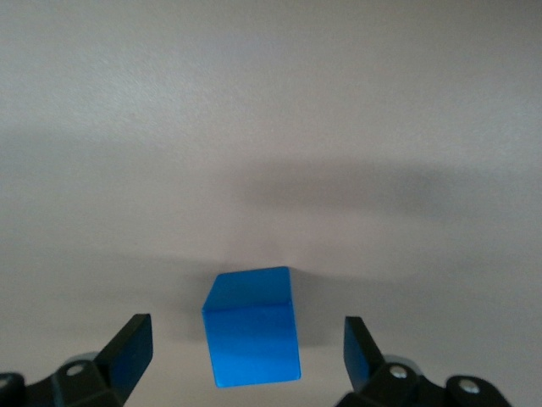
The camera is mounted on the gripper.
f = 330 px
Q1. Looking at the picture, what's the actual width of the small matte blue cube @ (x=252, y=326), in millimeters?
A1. 49 mm

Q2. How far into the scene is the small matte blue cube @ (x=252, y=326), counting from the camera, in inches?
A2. 7.0 in

